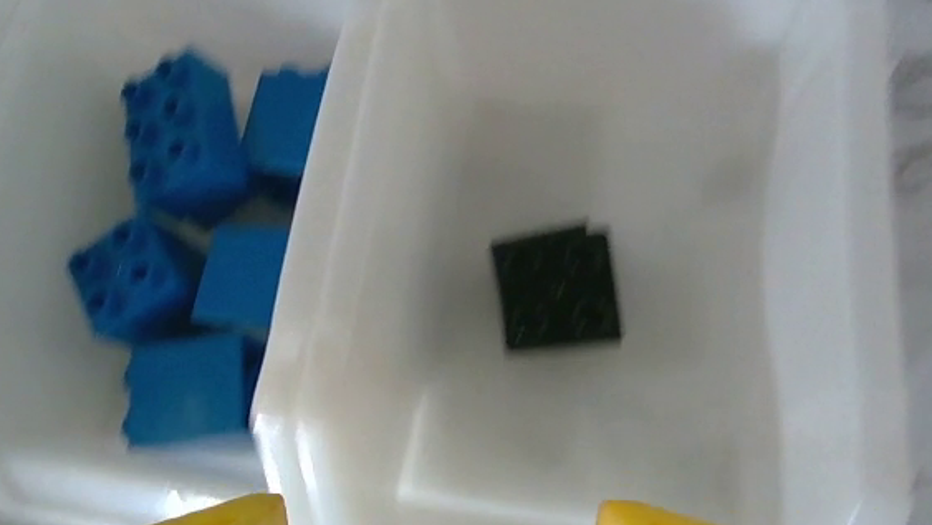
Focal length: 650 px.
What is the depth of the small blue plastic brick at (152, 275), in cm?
19.7
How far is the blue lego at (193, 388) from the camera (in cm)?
20.0
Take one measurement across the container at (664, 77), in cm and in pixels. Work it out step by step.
Physical size ≈ 13.0 cm
Edge pixels: (282, 290), (893, 259)
Apparent size = √((893 - 282)² + (290 - 259)²) = 612 px
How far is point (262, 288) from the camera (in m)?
0.203
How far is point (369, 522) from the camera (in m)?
0.163
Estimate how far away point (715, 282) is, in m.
0.209
